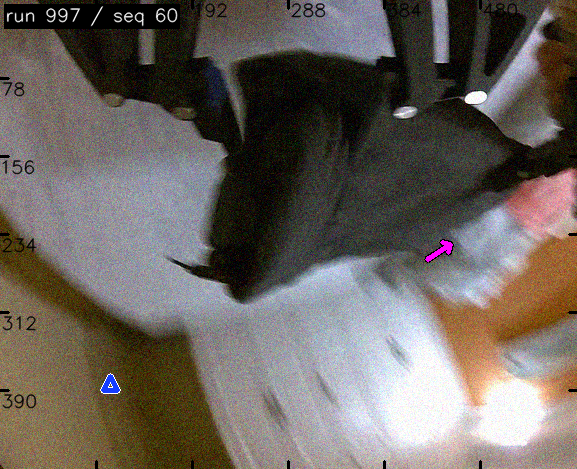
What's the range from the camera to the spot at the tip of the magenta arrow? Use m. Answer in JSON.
{"value_m": 1.08}
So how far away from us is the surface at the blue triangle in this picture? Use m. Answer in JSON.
{"value_m": 1.84}
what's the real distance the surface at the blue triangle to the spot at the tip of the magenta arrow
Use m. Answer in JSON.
{"value_m": 3.22}
